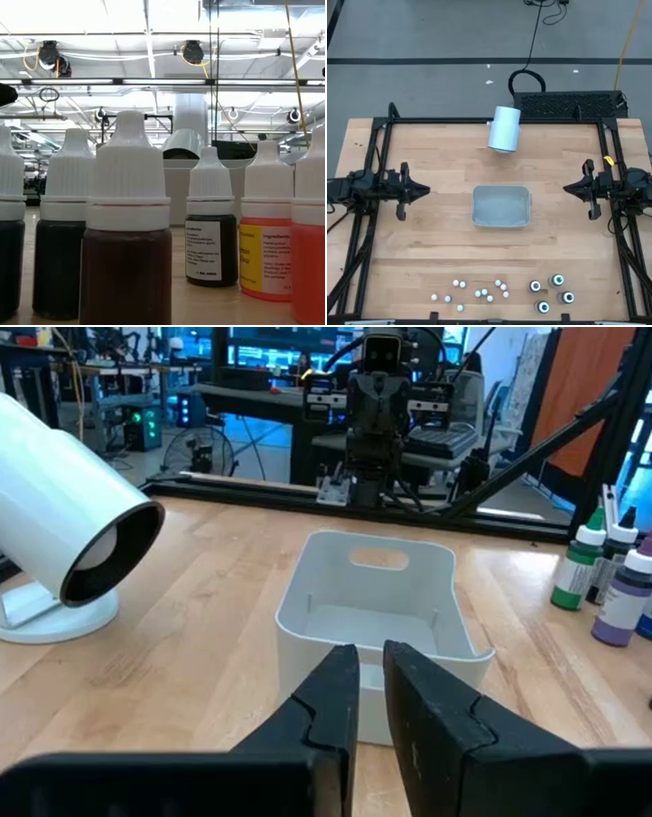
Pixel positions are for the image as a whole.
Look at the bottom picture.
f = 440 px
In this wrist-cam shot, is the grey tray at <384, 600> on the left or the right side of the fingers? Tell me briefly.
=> Right, that's it.
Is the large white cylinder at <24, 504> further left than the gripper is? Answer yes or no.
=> Yes
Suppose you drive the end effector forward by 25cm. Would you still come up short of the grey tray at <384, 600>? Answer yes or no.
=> Yes
